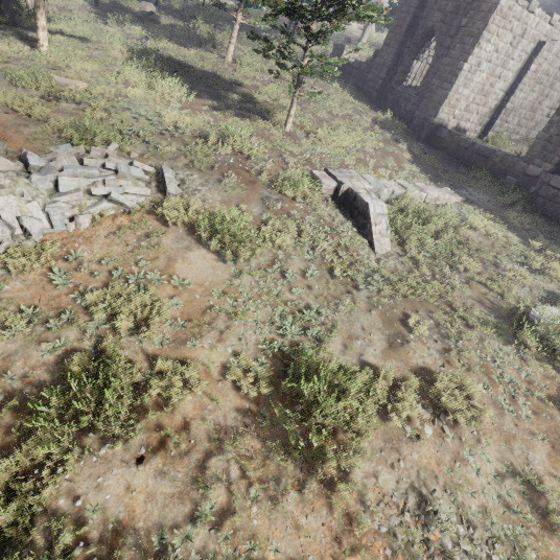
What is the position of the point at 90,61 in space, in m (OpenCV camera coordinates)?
(-8.02, -9.25, 13.18)

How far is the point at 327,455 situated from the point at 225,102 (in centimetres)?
1422

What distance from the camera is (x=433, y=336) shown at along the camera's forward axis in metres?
7.93

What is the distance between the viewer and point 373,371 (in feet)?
22.5

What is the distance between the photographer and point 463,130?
64.9 feet

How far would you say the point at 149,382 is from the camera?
16.5ft

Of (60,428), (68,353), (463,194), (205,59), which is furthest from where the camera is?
(205,59)

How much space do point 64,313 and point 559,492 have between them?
877cm

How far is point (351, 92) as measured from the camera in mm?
20177

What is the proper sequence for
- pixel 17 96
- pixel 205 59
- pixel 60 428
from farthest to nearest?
pixel 205 59
pixel 17 96
pixel 60 428

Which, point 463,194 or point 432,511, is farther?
point 463,194

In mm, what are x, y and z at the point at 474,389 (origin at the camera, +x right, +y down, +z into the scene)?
(3738, 2083, 6808)

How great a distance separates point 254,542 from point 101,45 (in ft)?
69.8

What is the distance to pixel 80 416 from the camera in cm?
450

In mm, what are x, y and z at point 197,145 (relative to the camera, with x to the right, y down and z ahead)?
(-2724, -4448, 10662)

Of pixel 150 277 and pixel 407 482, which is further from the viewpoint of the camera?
pixel 150 277

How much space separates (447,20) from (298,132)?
10985mm

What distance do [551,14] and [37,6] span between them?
79.1 feet

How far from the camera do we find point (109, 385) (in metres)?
4.61

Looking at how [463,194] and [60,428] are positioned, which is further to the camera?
[463,194]

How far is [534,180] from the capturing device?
48.5 ft

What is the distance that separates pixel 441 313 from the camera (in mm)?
8447

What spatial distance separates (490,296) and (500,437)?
13.9ft
